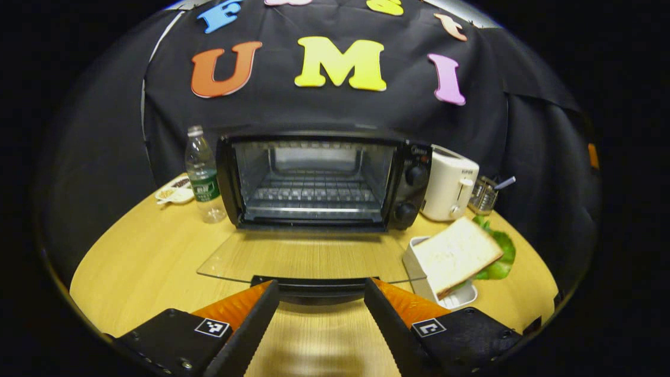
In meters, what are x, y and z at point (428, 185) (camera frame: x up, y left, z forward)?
(0.010, -0.190, 0.355)

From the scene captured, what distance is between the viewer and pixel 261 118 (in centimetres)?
59.9

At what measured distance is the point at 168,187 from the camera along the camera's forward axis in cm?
38.9

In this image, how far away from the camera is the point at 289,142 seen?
239 millimetres

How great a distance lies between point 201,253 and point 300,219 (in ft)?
0.626

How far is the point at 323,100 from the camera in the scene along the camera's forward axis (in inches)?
23.79

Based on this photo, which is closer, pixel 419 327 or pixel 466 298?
pixel 419 327

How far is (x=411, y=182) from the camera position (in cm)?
26.6

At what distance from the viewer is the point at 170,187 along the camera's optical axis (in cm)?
38.8

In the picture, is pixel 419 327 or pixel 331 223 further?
pixel 331 223

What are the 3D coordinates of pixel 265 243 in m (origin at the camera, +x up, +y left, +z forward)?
(-0.104, 0.116, 0.289)

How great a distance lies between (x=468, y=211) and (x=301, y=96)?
0.661m

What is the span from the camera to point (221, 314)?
7.0 cm

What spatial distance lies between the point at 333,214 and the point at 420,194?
14.9cm

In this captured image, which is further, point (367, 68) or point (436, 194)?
point (367, 68)

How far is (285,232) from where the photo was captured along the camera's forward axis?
0.322 m

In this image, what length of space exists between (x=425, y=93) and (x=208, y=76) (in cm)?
83.2

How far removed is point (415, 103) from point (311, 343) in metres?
0.801

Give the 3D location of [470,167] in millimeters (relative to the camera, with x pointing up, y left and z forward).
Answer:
(54, -274, 311)

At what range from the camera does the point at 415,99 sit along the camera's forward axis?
0.603 m

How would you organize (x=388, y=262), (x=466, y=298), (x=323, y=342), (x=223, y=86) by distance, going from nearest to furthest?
(x=323, y=342), (x=466, y=298), (x=388, y=262), (x=223, y=86)

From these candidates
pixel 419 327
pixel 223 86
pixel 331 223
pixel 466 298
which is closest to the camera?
pixel 419 327

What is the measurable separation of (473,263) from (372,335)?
16.3cm
